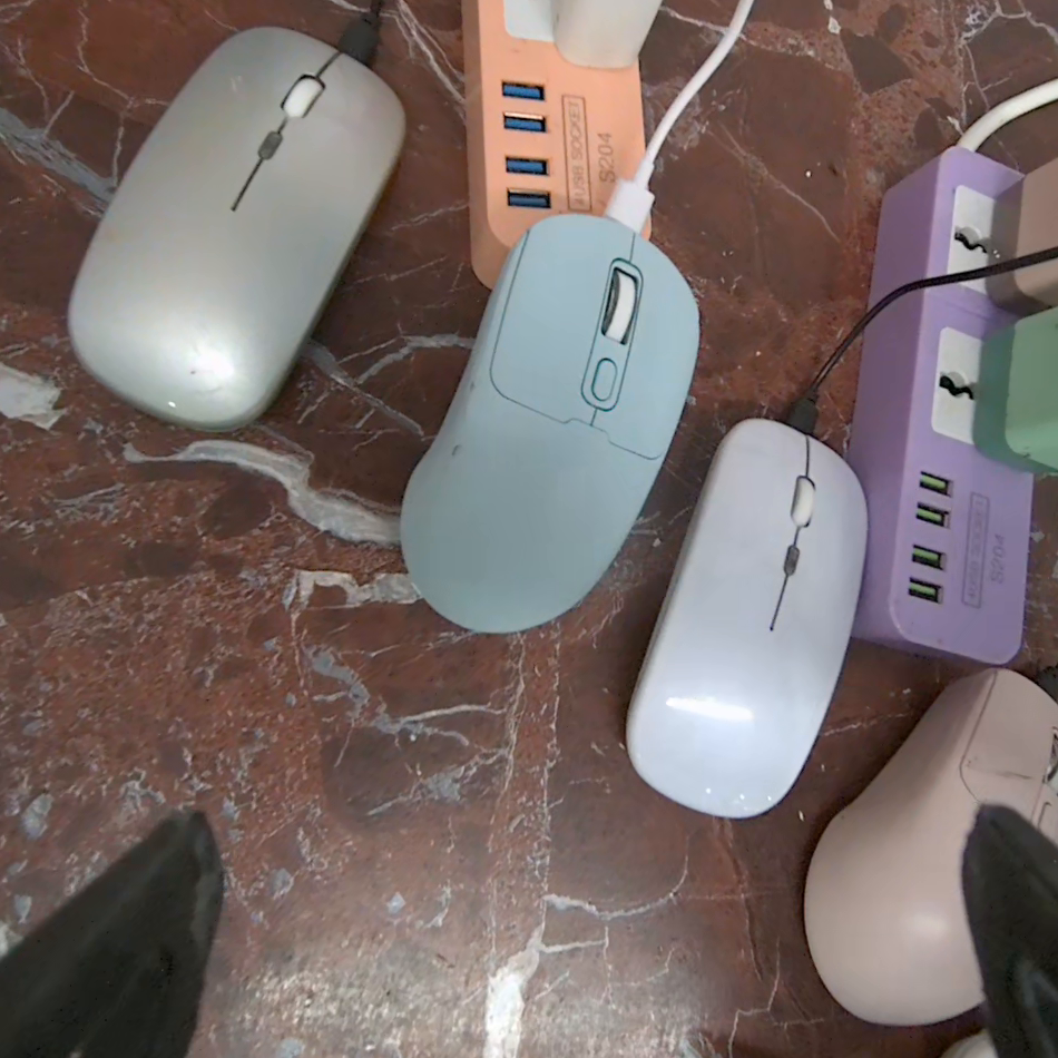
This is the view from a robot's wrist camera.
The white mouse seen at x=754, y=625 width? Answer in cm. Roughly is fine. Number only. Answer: 6
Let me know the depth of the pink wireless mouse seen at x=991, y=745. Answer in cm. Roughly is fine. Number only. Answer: 23
